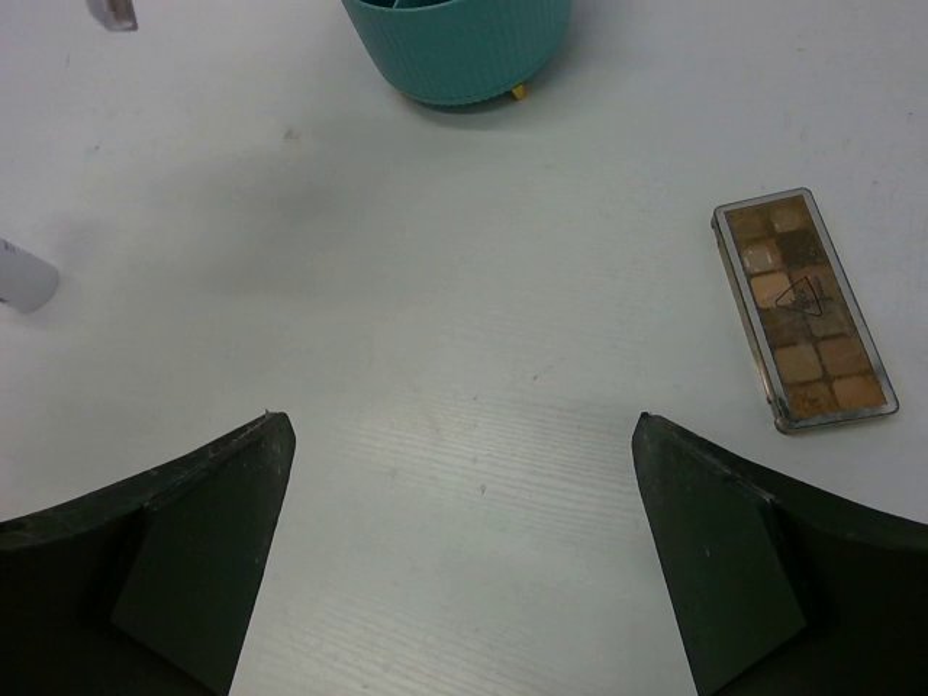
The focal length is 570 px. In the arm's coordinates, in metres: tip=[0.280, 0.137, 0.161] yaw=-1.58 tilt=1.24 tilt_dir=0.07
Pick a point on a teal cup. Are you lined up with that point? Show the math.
Teal cup: pixel (445, 51)
Going straight down, the gripper lands at: (540, 496)
Offset right in the picture ≈ -0.034 m
Offset up in the picture ≈ 0.252 m
Picture right, in the arm's axes = (cos(yaw), sin(yaw)) = (cos(-1.58), sin(-1.58)) = (-0.009, -1.000)
Picture up, in the arm's axes = (-sin(yaw), cos(yaw)) = (1.000, -0.009)
Move = offset right × picture right + offset up × picture up = -0.034 × (-0.009, -1.000) + 0.252 × (1.000, -0.009) = (0.252, 0.032) m
New position = tip + move = (0.280, 0.137) + (0.252, 0.032) = (0.532, 0.169) m
Distance to move = √(0.252² + 0.032²) = 0.254 m
Lined up (within 0.02 m)? 0.254 ≥ 0.02, so no
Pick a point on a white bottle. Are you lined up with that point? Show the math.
White bottle: pixel (26, 276)
Going straight down, the gripper lands at: (540, 496)
Offset right in the picture ≈ -0.370 m
Offset up in the picture ≈ 0.167 m
Picture right, in the arm's axes = (cos(yaw), sin(yaw)) = (cos(-1.58), sin(-1.58)) = (-0.009, -1.000)
Picture up, in the arm's axes = (-sin(yaw), cos(yaw)) = (1.000, -0.009)
Move = offset right × picture right + offset up × picture up = -0.370 × (-0.009, -1.000) + 0.167 × (1.000, -0.009) = (0.170, 0.368) m
New position = tip + move = (0.280, 0.137) + (0.170, 0.368) = (0.450, 0.505) m
Distance to move = √(0.170² + 0.368²) = 0.405 m
Lined up (within 0.02 m)? 0.405 ≥ 0.02, so no
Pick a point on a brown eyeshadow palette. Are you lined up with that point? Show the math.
Brown eyeshadow palette: pixel (817, 355)
Going straight down, the gripper lands at: (540, 496)
Offset right in the picture ≈ 0.142 m
Offset up in the picture ≈ 0.062 m
Picture right, in the arm's axes = (cos(yaw), sin(yaw)) = (cos(-1.58), sin(-1.58)) = (-0.009, -1.000)
Picture up, in the arm's axes = (-sin(yaw), cos(yaw)) = (1.000, -0.009)
Move = offset right × picture right + offset up × picture up = 0.142 × (-0.009, -1.000) + 0.062 × (1.000, -0.009) = (0.061, -0.143) m
New position = tip + move = (0.280, 0.137) + (0.061, -0.143) = (0.341, -0.006) m
Distance to move = √(0.061² + (-0.143)²) = 0.155 m
Lined up (within 0.02 m)? 0.155 ≥ 0.02, so no
